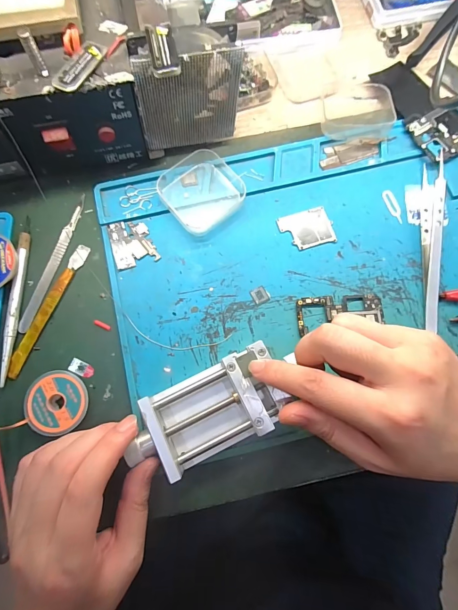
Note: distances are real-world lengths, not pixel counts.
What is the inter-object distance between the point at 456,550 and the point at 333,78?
1231 mm

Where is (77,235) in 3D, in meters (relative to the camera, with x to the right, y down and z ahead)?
(-0.135, -0.061, 0.276)

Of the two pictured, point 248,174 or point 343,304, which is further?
point 248,174

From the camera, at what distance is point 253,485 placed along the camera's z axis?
234 millimetres

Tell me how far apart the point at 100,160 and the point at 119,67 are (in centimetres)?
7.8

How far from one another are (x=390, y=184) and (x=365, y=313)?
0.125m

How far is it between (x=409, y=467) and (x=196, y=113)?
11.45 inches

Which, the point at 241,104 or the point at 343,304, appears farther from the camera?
the point at 241,104

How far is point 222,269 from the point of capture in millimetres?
273

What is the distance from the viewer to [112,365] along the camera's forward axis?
0.251 meters

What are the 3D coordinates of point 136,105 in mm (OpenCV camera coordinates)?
(-71, -151, 241)

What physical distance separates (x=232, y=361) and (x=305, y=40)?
340 millimetres

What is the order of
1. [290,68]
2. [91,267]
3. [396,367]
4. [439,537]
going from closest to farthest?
[396,367] < [91,267] < [290,68] < [439,537]

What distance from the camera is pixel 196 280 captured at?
0.270 meters

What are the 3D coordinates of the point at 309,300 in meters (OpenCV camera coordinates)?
(0.065, -0.004, 0.268)

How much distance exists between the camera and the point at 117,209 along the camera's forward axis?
28.1cm

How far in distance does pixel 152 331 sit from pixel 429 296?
22.7 cm

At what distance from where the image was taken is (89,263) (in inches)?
10.62

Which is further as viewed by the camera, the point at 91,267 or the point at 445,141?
the point at 445,141

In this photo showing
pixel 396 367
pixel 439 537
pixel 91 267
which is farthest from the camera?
pixel 439 537

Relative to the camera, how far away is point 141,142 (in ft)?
0.883

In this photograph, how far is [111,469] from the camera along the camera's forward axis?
18.0 cm

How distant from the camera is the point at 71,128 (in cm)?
23.6
